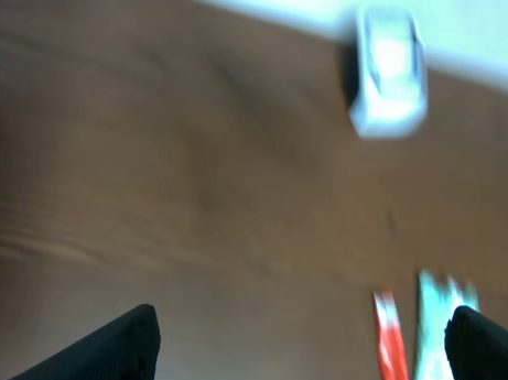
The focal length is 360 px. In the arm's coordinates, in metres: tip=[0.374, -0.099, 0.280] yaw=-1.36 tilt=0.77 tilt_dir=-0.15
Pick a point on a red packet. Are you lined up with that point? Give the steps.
Red packet: pixel (391, 348)
Going straight down, the gripper lands at: (204, 300)
Offset right in the image ≈ 0.216 m
Offset up in the image ≈ -0.053 m
Image right, in the arm's axes = (cos(yaw), sin(yaw)) = (cos(-1.36), sin(-1.36)) = (0.209, -0.978)
Image up, in the arm's axes = (-sin(yaw), cos(yaw)) = (0.978, 0.209)
Move = offset right × image right + offset up × image up = 0.216 × (0.209, -0.978) + (-0.053) × (0.978, 0.209) = (-0.007, -0.222) m
Target = tip + move = (0.374, -0.099) + (-0.007, -0.222) = (0.367, -0.321) m
Length of the move = √((-0.007)² + (-0.222)²) = 0.222 m
Lined up (within 0.02 m)? 0.222 ≥ 0.02, so no
